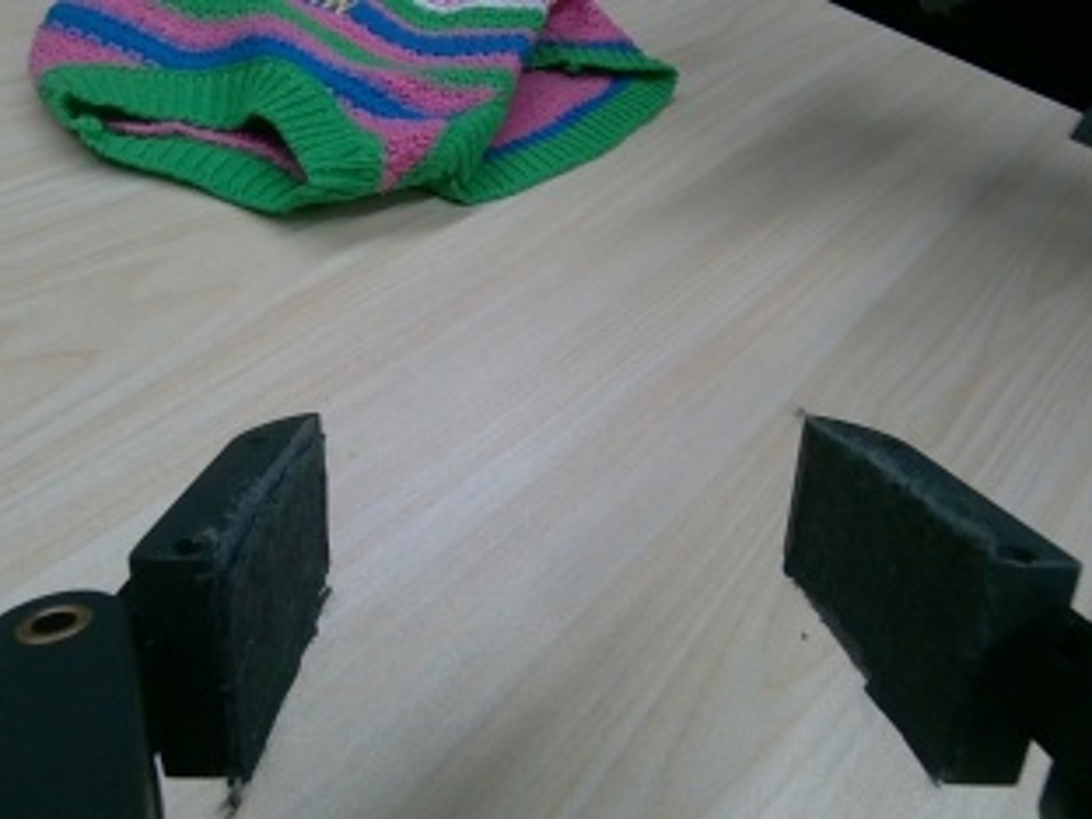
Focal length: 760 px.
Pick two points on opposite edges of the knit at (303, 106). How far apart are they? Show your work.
Physical size ≈ 22.7 cm
Edges: (47, 106), (663, 106)
Apparent size = 663 - 47 = 616 px
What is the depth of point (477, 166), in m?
0.27
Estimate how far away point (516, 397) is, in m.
0.20
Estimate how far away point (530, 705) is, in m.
0.15
